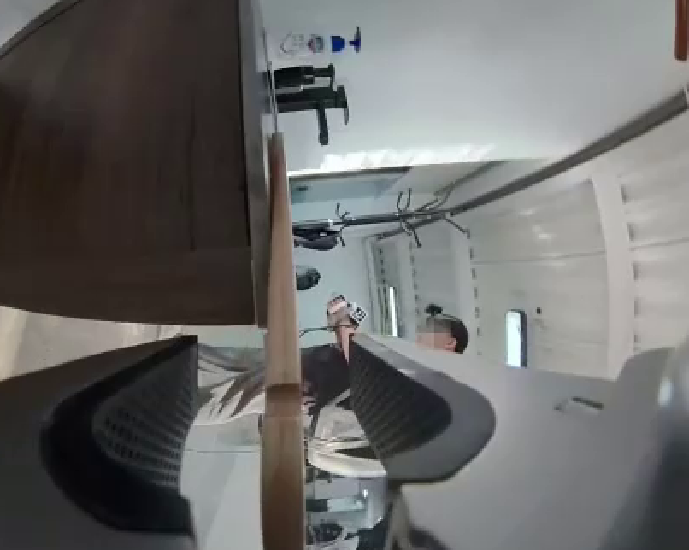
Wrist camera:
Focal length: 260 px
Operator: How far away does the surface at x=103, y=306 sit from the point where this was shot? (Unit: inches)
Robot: 5.2 in.
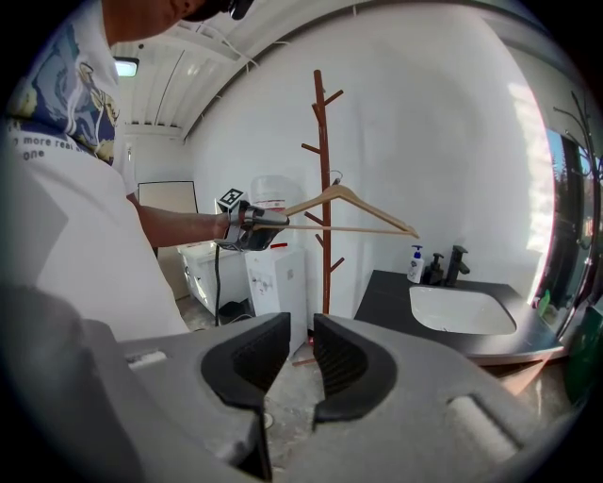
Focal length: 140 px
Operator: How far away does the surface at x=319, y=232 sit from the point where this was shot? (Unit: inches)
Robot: 34.5 in.
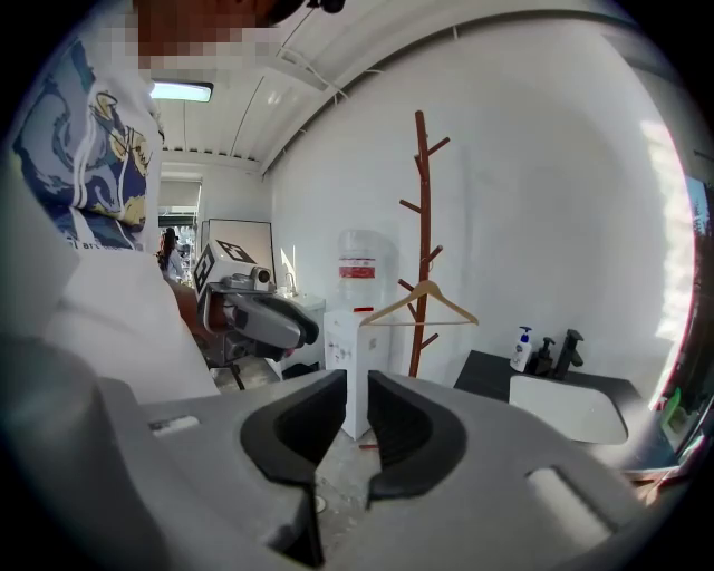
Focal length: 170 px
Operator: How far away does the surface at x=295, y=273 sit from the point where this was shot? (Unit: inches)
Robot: 70.5 in.
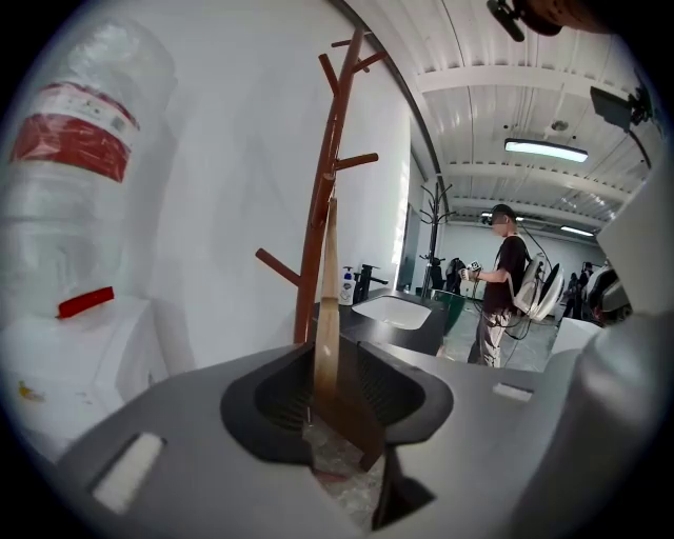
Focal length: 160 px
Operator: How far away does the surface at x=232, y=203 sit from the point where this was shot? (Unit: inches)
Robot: 14.2 in.
